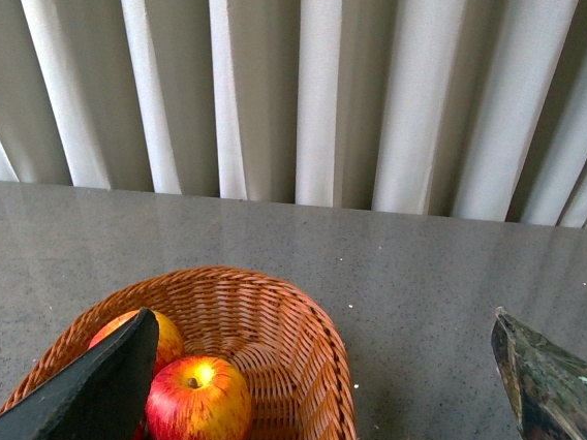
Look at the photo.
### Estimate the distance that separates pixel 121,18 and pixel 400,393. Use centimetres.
Around 61.8 cm.

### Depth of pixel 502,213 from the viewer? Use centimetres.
Around 65.4 cm.

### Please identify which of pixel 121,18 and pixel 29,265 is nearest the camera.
Pixel 29,265.

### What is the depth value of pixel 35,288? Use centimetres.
Around 48.4 cm.

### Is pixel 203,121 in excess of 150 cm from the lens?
No.

